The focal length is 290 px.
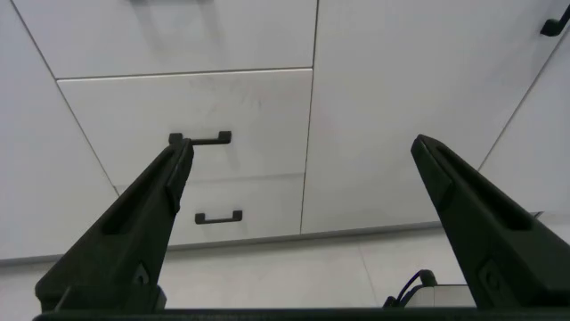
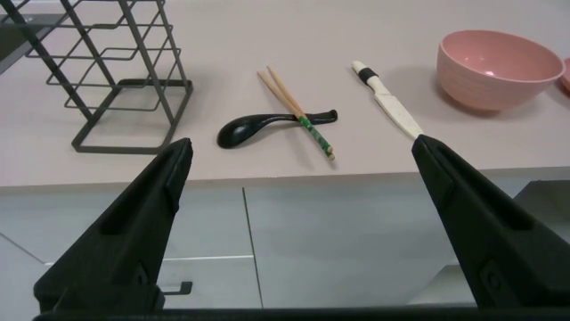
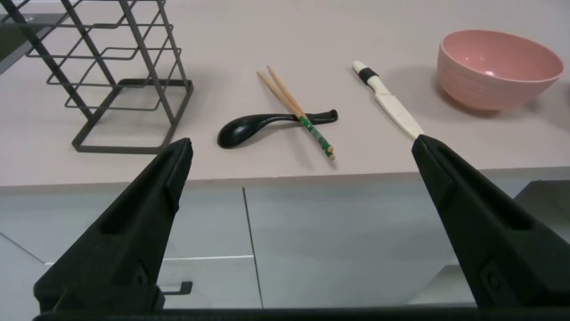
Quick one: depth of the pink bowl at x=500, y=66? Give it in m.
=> 0.446
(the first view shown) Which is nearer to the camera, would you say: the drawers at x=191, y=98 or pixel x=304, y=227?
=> drawers at x=191, y=98
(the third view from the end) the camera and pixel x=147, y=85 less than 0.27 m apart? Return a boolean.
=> false
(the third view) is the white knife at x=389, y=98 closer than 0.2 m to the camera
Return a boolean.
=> false
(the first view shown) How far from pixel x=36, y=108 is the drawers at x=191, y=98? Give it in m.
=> 0.232
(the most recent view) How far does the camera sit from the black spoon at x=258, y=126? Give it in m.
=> 0.366
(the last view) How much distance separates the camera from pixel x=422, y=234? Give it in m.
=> 0.481
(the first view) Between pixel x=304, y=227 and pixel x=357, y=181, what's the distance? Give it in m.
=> 0.173
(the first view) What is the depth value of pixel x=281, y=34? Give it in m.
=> 0.408
